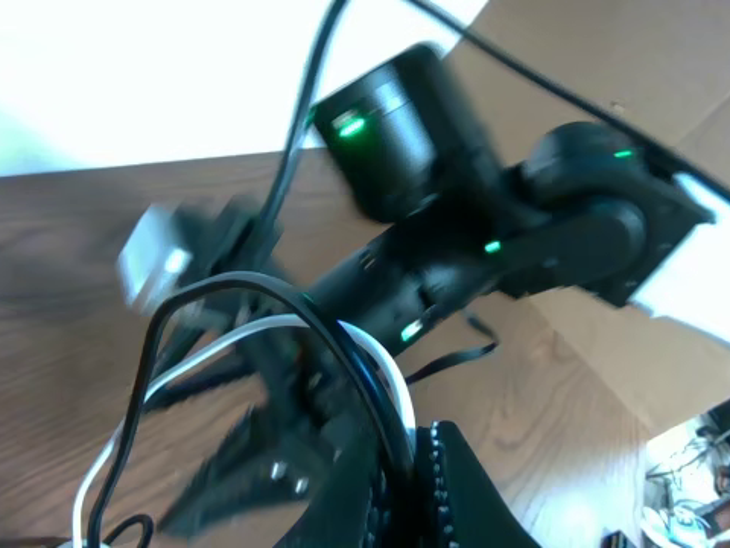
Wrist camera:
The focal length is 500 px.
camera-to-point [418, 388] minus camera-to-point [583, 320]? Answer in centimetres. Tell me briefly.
Close to -32.6 centimetres.
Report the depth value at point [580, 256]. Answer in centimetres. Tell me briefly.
20.6 centimetres from the camera.
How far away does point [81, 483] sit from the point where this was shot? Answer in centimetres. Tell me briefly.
Depth: 36.0 centimetres.
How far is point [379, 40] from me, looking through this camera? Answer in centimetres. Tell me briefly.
That's 73.7 centimetres.
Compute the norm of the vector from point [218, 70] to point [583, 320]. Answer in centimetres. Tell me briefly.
78.3 centimetres
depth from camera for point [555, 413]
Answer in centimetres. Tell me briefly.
Somewhere near 77.8 centimetres.
